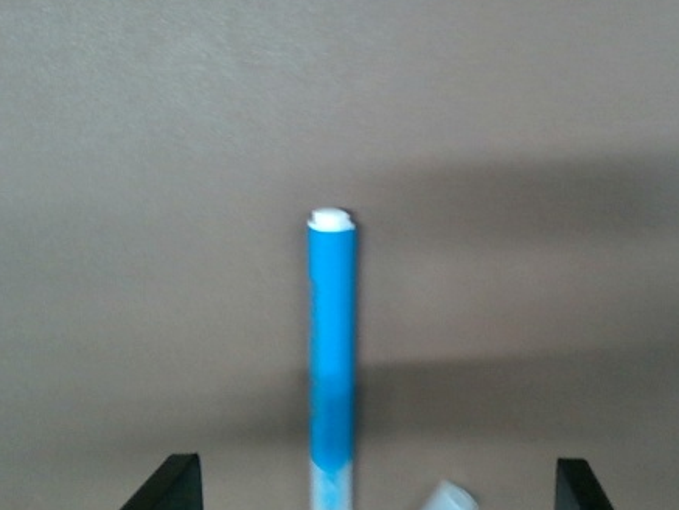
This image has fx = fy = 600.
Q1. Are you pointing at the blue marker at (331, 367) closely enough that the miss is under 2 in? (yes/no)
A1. yes

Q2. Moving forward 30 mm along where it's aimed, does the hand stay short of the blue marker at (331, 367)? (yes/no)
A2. yes

